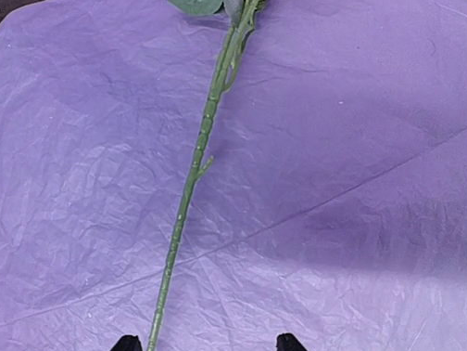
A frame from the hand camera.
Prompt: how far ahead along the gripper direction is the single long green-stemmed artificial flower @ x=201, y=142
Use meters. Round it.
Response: 0.12 m

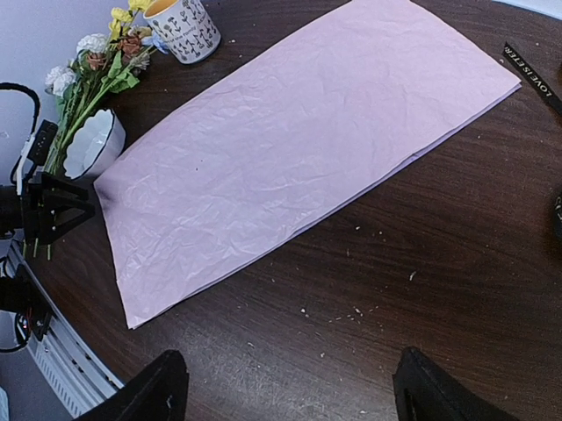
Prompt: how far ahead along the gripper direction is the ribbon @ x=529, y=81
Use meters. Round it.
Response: 0.23 m

